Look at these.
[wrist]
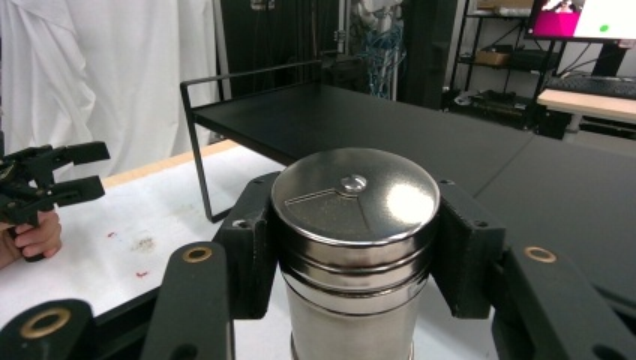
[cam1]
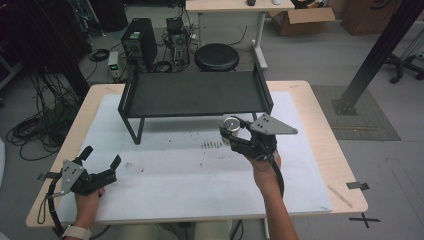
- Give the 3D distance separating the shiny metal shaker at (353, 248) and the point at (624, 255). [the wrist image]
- Close to 18.0 cm.
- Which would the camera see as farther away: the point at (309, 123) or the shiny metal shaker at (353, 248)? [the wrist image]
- The point at (309, 123).
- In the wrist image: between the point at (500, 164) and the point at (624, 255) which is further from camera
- Probably the point at (500, 164).
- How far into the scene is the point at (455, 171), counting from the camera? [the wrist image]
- I'd estimate 24.5 cm.
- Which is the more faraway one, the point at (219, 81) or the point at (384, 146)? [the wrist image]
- The more distant is the point at (219, 81).
